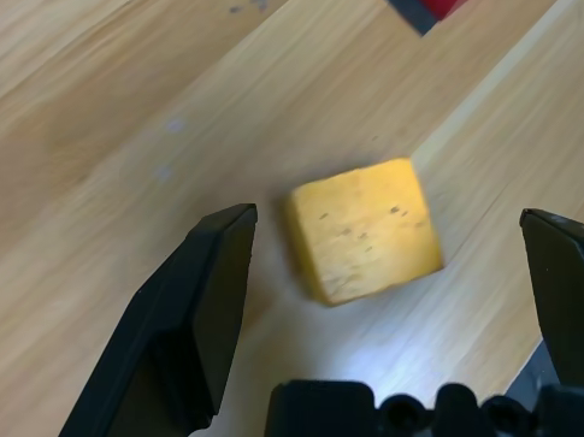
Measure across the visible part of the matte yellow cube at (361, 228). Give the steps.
Physical size ≈ 3.8 cm
Edge pixels: (343, 174), (382, 289)
Size in the image = √((382 - 343)² + (289 - 174)²) = 121 px
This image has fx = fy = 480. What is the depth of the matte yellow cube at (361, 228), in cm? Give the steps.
Depth = focal length · physical size / size in the image = 480 · 3.8 / 121 = 15.1 cm
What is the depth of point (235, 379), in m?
0.17
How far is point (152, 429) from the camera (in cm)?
7.3
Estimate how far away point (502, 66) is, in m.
0.21
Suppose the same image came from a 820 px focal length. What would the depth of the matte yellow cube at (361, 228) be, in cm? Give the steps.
Depth = focal length · physical size / size in the image = 820 · 3.8 / 121 = 25.8 cm
